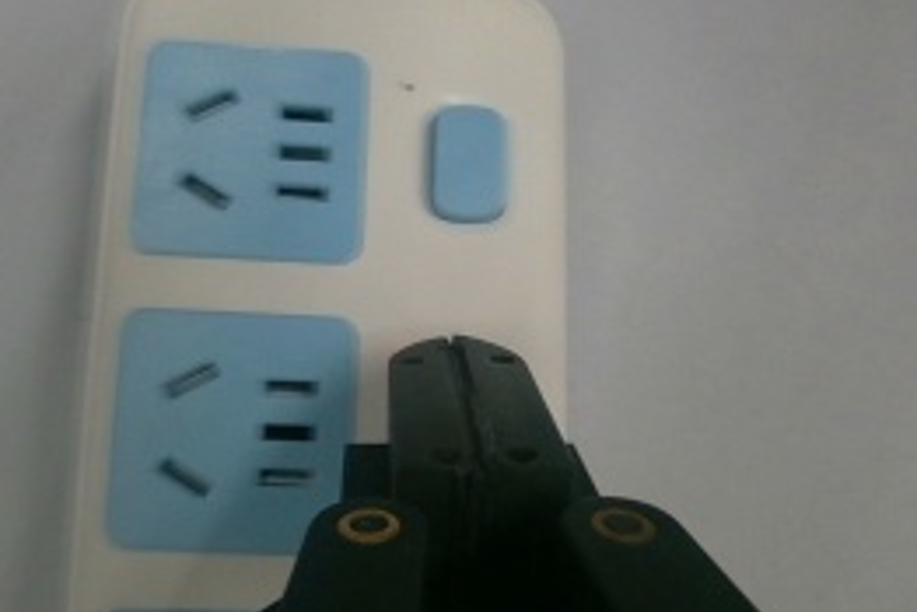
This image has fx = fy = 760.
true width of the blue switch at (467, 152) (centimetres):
1.2
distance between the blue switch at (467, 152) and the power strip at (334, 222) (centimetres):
2.4
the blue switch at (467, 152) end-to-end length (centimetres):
1.9
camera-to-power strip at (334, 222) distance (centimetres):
11.7
